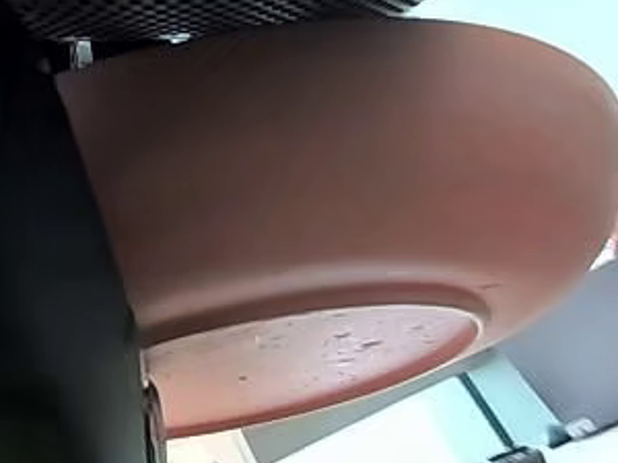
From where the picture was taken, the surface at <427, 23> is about 8.1 cm away.
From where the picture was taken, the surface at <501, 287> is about 10.2 cm away.
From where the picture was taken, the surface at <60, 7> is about 5.8 cm away.
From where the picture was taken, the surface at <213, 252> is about 7.5 cm away.
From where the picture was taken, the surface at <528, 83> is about 8.8 cm away.
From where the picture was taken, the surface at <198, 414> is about 14.4 cm away.
